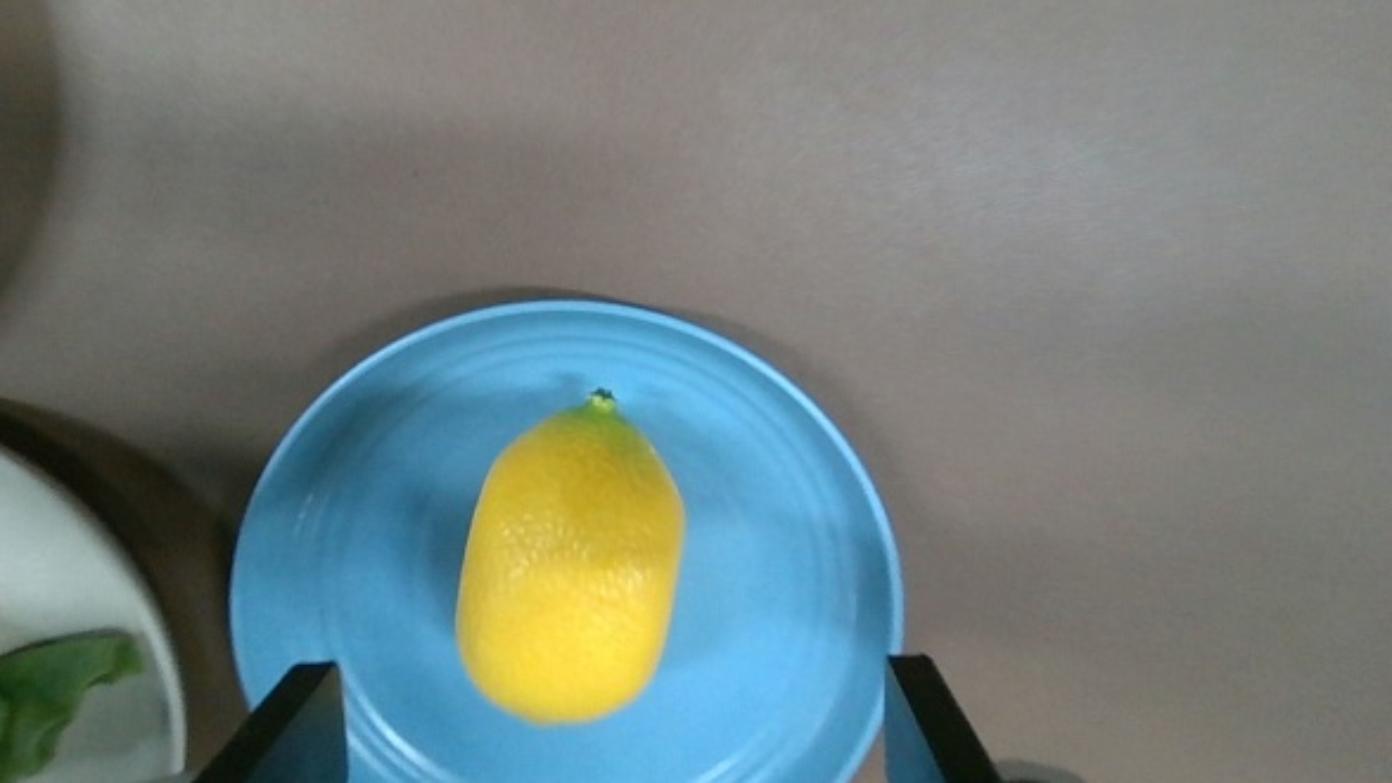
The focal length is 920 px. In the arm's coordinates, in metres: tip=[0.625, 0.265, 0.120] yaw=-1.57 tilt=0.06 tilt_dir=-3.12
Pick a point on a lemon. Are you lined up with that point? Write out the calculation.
Lemon: pixel (572, 558)
Where the gripper would land: (630, 528)
Offset right in the picture ≈ -0.014 m
Offset up in the picture ≈ -0.006 m
Picture right, in the arm's axes = (cos(yaw), sin(yaw)) = (cos(-1.57), sin(-1.57)) = (0.001, -1.000)
Picture up, in the arm's axes = (-sin(yaw), cos(yaw)) = (1.000, 0.001)
Move = offset right · picture right + offset up · picture up = -0.014 · (0.001, -1.000) + (-0.006) · (1.000, 0.001) = (-0.006, 0.014) m
Goal = tip + move = (0.625, 0.265) + (-0.006, 0.014) = (0.619, 0.279) m
Length of the move = √((-0.006)² + 0.014²) = 0.015 m
Lined up (within 0.02 m)? 0.015 < 0.02, so yes
